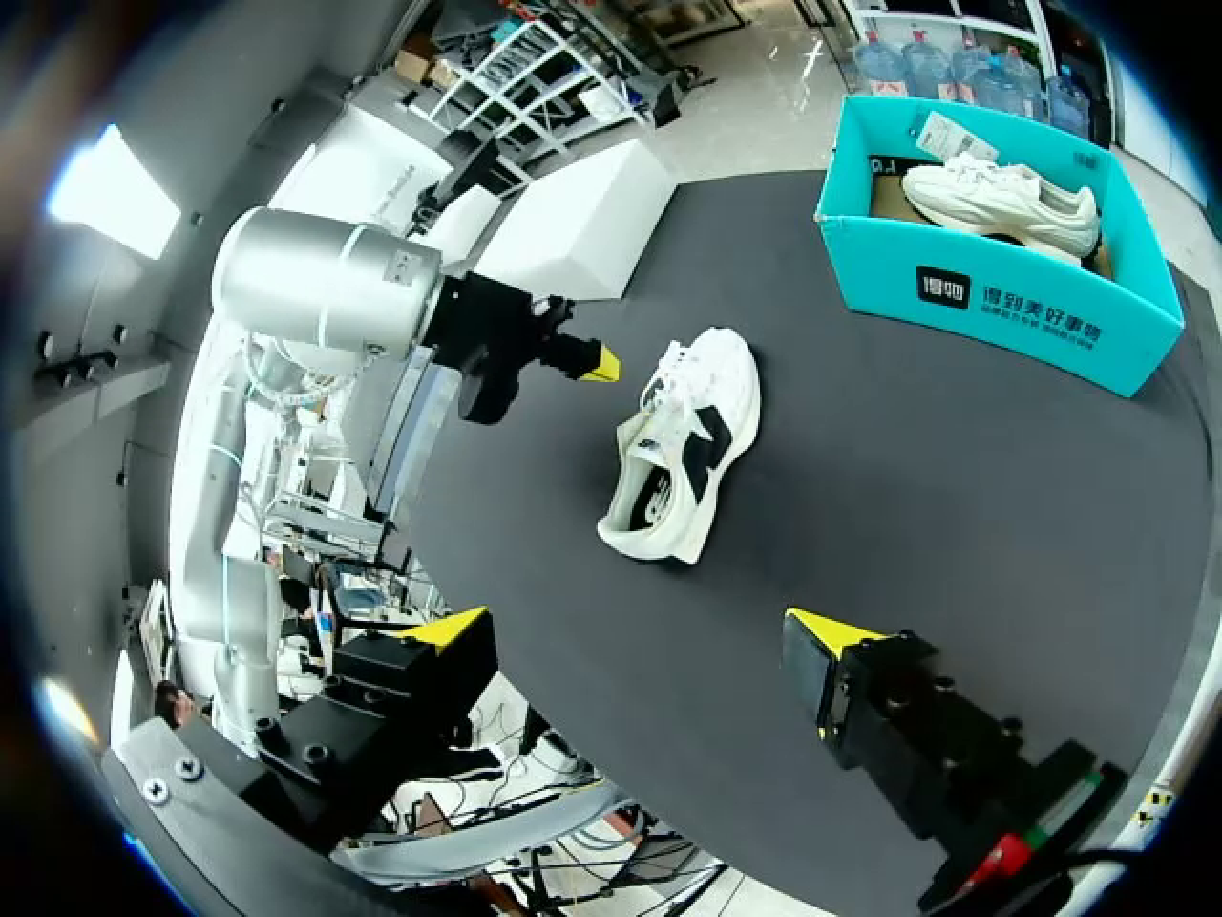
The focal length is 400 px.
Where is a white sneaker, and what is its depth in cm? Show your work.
Position in the image: (694, 425)
Endpoints: (630, 420), (728, 466)
Apparent size = √((728 − 630)² + (466 − 420)²) = 108 px
Real size ≈ 12.0 cm
Depth = focal length × real size / apparent size = 400 × 12.0 / 108 = 44.4 cm
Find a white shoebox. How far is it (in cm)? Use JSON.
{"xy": [575, 234], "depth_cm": 55.2}
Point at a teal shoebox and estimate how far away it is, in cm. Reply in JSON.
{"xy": [948, 272], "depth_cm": 25.7}
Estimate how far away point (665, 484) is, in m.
0.458
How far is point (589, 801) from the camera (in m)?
0.770
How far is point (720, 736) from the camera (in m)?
0.374
